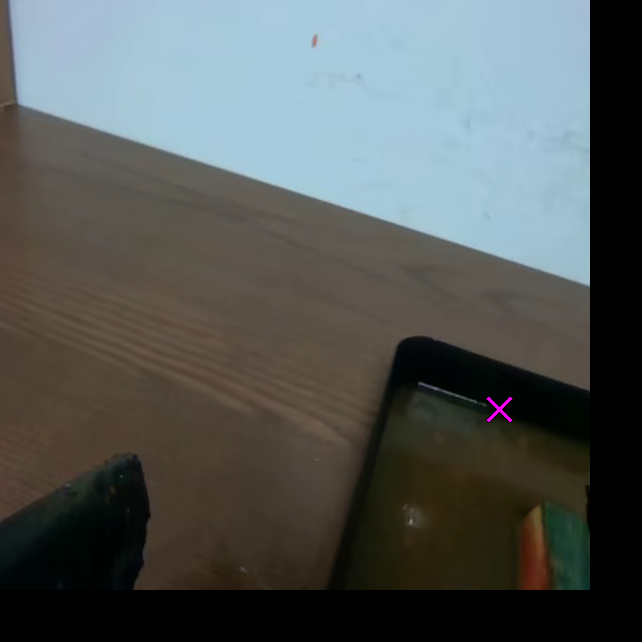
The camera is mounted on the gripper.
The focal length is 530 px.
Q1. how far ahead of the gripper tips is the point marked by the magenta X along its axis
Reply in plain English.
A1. Moving straight along its axis, the tool tip reaches the level of the point marked by the magenta X after 22.7 cm.

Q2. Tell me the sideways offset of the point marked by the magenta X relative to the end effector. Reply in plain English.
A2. Laterally, the point marked by the magenta X lies away from the gripper tips by 8.9 cm right.

